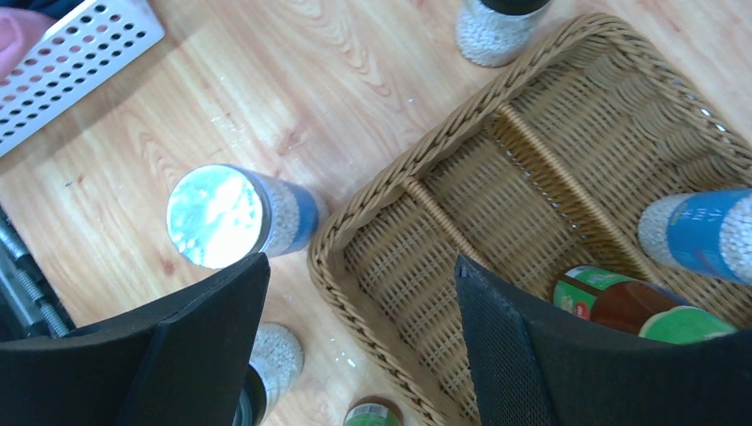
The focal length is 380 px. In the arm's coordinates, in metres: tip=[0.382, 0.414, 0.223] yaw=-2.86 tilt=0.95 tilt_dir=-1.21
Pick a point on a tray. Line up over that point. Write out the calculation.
Tray: pixel (588, 135)
Going straight down, the gripper lands at: (388, 250)
Gap right in the image: about 0.168 m
Gap up in the image: about 0.096 m
Image right, in the arm's axes = (cos(yaw), sin(yaw)) = (cos(-2.86), sin(-2.86)) = (-0.961, -0.278)
Image up, in the arm's axes = (-sin(yaw), cos(yaw)) = (0.278, -0.961)
Move = gap right * image right + gap up * image up = 0.168 * (-0.961, -0.278) + 0.096 * (0.278, -0.961) = (-0.135, -0.139) m
Target = tip + move = (0.382, 0.414) + (-0.135, -0.139) = (0.247, 0.275) m
Length of the move = sqrt((-0.135)^2 + (-0.139)^2) = 0.194 m
Lined up before the move (within 0.02 m)? 0.194 >= 0.02, so no
